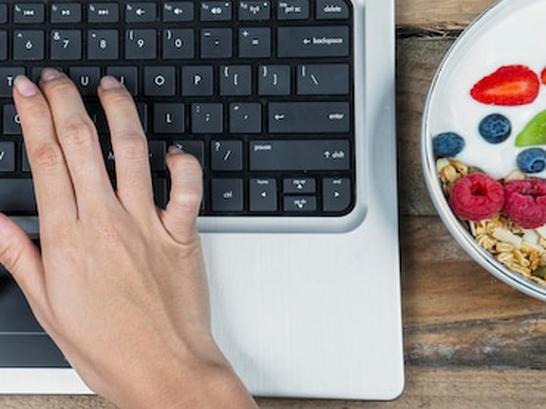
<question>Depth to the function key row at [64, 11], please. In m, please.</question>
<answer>0.762 m</answer>
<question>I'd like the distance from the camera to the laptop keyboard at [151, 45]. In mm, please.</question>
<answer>758 mm</answer>
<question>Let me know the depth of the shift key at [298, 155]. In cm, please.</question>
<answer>74.7 cm</answer>
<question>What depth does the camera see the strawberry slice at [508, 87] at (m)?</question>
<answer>0.739 m</answer>
